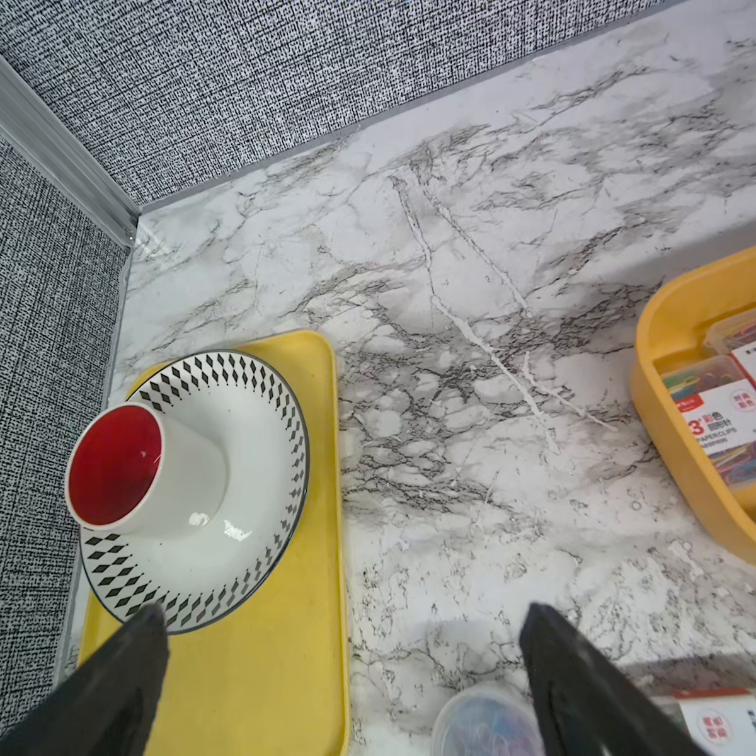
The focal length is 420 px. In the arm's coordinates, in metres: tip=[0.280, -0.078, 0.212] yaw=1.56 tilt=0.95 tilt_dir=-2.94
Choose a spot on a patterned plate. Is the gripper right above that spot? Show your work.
Patterned plate: pixel (200, 573)
Going straight down, the gripper lands at: (428, 610)
Offset right in the image ≈ -0.165 m
Offset up in the image ≈ 0.022 m
Image right, in the arm's axes = (cos(yaw), sin(yaw)) = (cos(1.56), sin(1.56)) = (0.011, 1.000)
Image up, in the arm's axes = (-sin(yaw), cos(yaw)) = (-1.000, 0.011)
Move = offset right × image right + offset up × image up = -0.165 × (0.011, 1.000) + 0.022 × (-1.000, 0.011) = (-0.024, -0.165) m
New position = tip + move = (0.280, -0.078) + (-0.024, -0.165) = (0.256, -0.243) m
Length of the move = √((-0.024)² + (-0.165)²) = 0.167 m
Lined up (within 0.02 m)? 0.167 ≥ 0.02, so no
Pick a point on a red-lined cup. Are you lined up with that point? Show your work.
Red-lined cup: pixel (132, 450)
Going straight down, the gripper lands at: (428, 610)
Offset right in the image ≈ -0.207 m
Offset up in the image ≈ 0.102 m
Image right, in the arm's axes = (cos(yaw), sin(yaw)) = (cos(1.56), sin(1.56)) = (0.011, 1.000)
Image up, in the arm's axes = (-sin(yaw), cos(yaw)) = (-1.000, 0.011)
Move = offset right × image right + offset up × image up = -0.207 × (0.011, 1.000) + 0.102 × (-1.000, 0.011) = (-0.104, -0.206) m
New position = tip + move = (0.280, -0.078) + (-0.104, -0.206) = (0.176, -0.284) m
Length of the move = √((-0.104)² + (-0.206)²) = 0.231 m
Lined up (within 0.02 m)? 0.231 ≥ 0.02, so no
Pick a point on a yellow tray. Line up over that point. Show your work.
Yellow tray: pixel (254, 697)
Going straight down, the gripper lands at: (428, 610)
Offset right in the image ≈ -0.118 m
Offset up in the image ≈ -0.049 m
Image right, in the arm's axes = (cos(yaw), sin(yaw)) = (cos(1.56), sin(1.56)) = (0.011, 1.000)
Image up, in the arm's axes = (-sin(yaw), cos(yaw)) = (-1.000, 0.011)
Move = offset right × image right + offset up × image up = -0.118 × (0.011, 1.000) + (-0.049) × (-1.000, 0.011) = (0.048, -0.119) m
New position = tip + move = (0.280, -0.078) + (0.048, -0.119) = (0.328, -0.197) m
Length of the move = √(0.048² + (-0.119)²) = 0.128 m
Lined up already (within 0.02 m)? 0.128 ≥ 0.02, so no
